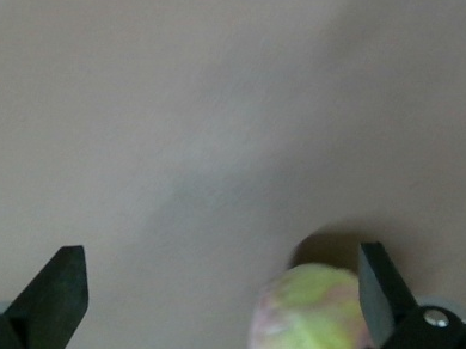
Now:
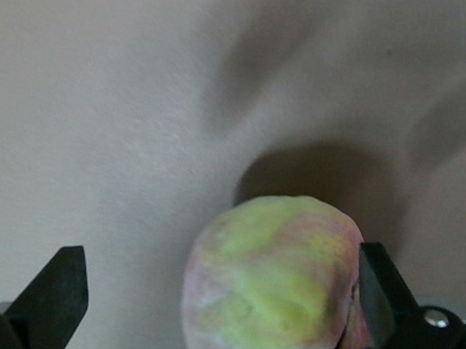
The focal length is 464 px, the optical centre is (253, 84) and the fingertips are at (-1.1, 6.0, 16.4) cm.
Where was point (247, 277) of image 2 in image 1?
[303, 320]
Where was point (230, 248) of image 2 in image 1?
[292, 298]
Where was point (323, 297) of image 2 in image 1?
[350, 340]
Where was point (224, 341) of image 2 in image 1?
out of view
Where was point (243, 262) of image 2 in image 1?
[301, 309]
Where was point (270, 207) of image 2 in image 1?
[321, 274]
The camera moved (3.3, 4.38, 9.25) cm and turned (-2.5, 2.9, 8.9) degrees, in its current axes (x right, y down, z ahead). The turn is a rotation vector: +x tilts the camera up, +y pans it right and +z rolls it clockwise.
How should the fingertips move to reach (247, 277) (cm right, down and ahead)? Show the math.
In image 1: (303, 320)
Lens distortion: small
With the camera's turn undone = (303, 320) rotated by (2.5, -2.9, -8.9) degrees = (312, 285)
Parallax in x = 312 − 247 = 65 px
Pixels from centre = 312 − 253 = 59 px
Depth = (focal length × move right − pixels from centre × move ahead) ÷ parallax = (464 × 3.3 − 59 × 9.25) ÷ 65 = (1531.2 − 545.75) ÷ 65 = 985.45 ÷ 65 = 15.2 cm
Right of the camera = (x − centre x) × depth ÷ focal length = (247 − 253) × 15.2 ÷ 464 = -0.2 cm
Down from the camera = (y − centre y) × depth ÷ focal length = (277 − 84) × 15.2 ÷ 464 = 6.3 cm
From the fingertips = (right, down, depth) − fingertips = (-0.2, 6.3, 15.2) − (-1.1, 6.0, 16.4) = (0.9, 0.3, -1.2) cm
If I closed now, would that point be between the fingertips? yes
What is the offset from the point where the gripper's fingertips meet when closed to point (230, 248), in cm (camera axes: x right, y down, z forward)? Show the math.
In image 1: (292, 298)
Lens distortion: small
With the camera's turn undone = (292, 298) rotated by (2.5, -2.9, -8.9) degrees = (298, 267)
Parallax in x = 298 − 230 = 68 px
Pixels from centre = 298 − 253 = 45 px
Depth = (focal length × move right − pixels from centre × move ahead) ÷ parallax = (464 × 3.3 − 45 × 9.25) ÷ 68 = (1531.2 − 416.25) ÷ 68 = 1114.95 ÷ 68 = 16.4 cm
Right of the camera = (x − centre x) × depth ÷ focal length = (230 − 253) × 16.4 ÷ 464 = -0.8 cm
Down from the camera = (y − centre y) × depth ÷ focal length = (248 − 84) × 16.4 ÷ 464 = 5.8 cm
From the fingertips = (right, down, depth) − fingertips = (-0.8, 5.8, 16.4) − (-1.1, 6.0, 16.4) = (0.3, -0.2, 0.0) cm
If I closed now, would that point be between the fingertips? yes
